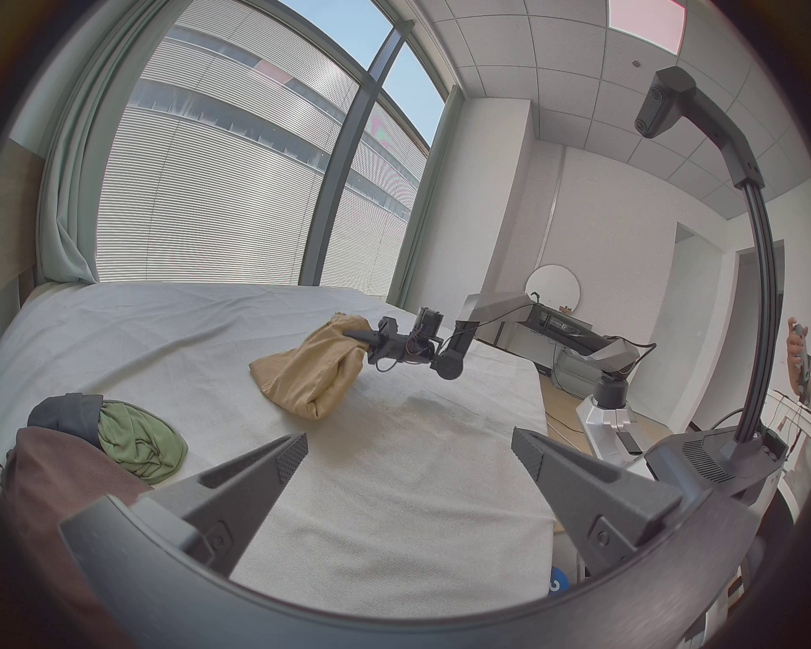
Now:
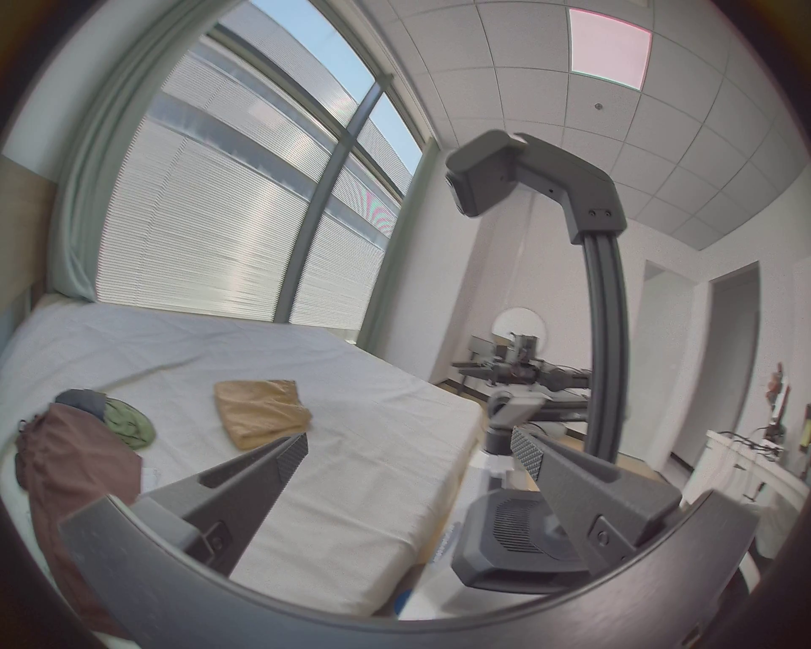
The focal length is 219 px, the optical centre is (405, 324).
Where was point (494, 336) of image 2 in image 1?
[527, 294]
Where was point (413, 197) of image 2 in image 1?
[439, 152]
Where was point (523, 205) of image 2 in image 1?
[553, 162]
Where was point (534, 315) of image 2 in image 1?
[568, 273]
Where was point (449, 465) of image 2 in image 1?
[546, 427]
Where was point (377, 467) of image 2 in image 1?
[489, 438]
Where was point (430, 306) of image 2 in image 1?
[464, 264]
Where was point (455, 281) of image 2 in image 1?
[491, 236]
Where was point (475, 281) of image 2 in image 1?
[508, 238]
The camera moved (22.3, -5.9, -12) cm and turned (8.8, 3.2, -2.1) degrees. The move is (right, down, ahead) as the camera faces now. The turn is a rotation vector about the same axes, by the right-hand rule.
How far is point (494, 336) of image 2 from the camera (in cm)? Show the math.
In image 1: (527, 294)
Lens distortion: too large to triangulate
Estimated depth ≈ 269.4 cm
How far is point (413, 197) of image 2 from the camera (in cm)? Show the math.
In image 1: (439, 152)
Lens distortion: too large to triangulate
Estimated depth ≈ 230.7 cm
